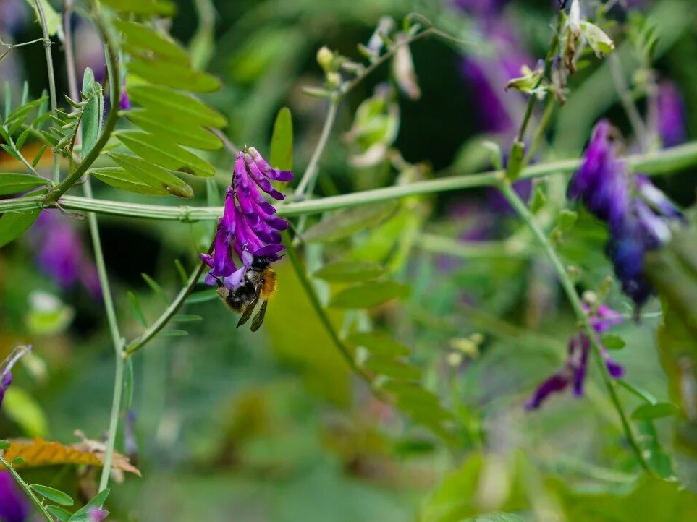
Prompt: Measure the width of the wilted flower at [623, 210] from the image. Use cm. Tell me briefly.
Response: My estimate is 1.6 cm.

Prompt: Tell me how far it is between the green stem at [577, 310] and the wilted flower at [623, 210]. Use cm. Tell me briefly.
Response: Close to 2.6 cm.

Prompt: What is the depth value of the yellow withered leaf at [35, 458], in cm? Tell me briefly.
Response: The depth is 29.3 cm.

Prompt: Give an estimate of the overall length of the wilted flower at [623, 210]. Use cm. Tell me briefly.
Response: I make the wilted flower at [623, 210] about 4.2 cm.

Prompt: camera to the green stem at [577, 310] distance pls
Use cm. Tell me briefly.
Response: The depth is 32.0 cm.

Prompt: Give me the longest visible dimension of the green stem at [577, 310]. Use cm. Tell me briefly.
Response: My estimate is 7.6 cm.

